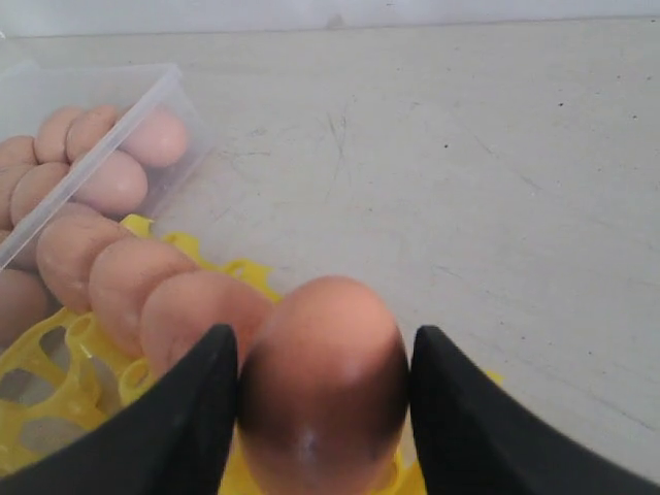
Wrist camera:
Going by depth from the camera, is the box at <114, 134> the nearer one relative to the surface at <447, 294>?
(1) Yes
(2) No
2
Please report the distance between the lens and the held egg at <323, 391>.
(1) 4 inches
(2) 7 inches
1
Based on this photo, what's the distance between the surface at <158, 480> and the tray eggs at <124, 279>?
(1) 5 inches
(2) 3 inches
1
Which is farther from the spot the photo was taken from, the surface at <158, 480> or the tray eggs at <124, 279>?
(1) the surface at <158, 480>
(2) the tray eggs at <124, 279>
2
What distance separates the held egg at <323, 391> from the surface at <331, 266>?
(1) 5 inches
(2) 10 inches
1
